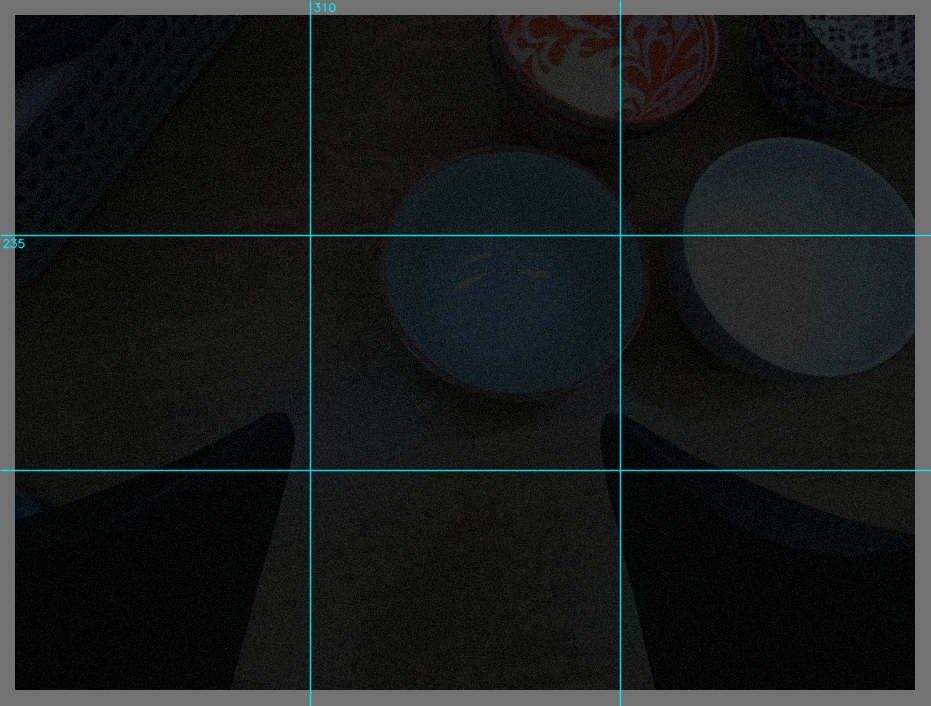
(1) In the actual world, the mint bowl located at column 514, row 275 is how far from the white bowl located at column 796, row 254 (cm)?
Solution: 14.9 cm.
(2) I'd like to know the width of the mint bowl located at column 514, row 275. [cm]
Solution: 11.9 cm.
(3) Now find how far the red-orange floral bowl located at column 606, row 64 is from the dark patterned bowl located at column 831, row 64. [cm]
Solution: 11.2 cm.
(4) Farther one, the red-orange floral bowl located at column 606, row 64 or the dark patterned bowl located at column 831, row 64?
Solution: The red-orange floral bowl.
